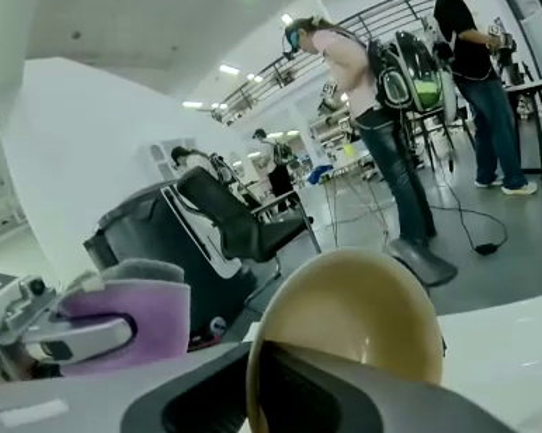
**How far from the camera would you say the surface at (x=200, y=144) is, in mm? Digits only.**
3575

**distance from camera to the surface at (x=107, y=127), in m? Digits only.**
2.260

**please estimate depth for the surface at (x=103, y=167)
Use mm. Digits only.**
2082

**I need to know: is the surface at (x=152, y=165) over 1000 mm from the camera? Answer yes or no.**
yes

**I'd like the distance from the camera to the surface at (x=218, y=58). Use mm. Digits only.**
5531

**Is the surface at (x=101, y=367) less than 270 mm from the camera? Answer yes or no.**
yes

